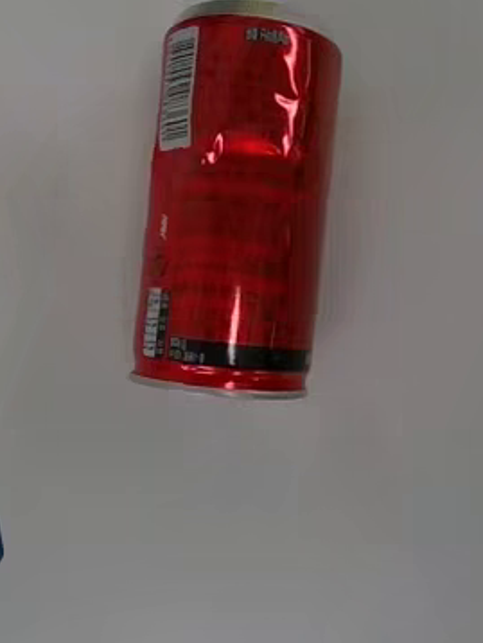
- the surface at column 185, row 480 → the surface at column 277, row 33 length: 5.5 inches
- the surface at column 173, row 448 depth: 9.2 inches
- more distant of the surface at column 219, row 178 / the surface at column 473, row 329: the surface at column 473, row 329
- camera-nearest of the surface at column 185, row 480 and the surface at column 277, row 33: the surface at column 277, row 33
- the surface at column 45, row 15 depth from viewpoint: 9.3 inches
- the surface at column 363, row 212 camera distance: 9.0 inches
